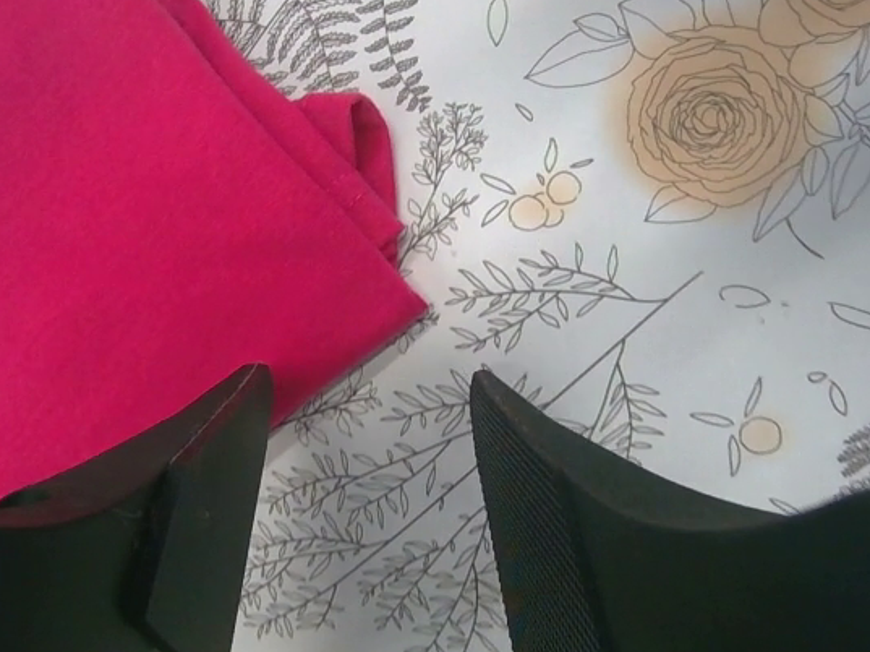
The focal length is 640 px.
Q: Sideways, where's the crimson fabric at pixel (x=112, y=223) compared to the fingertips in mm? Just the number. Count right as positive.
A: -64
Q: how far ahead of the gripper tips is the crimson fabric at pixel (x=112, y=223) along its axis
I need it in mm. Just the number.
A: 35
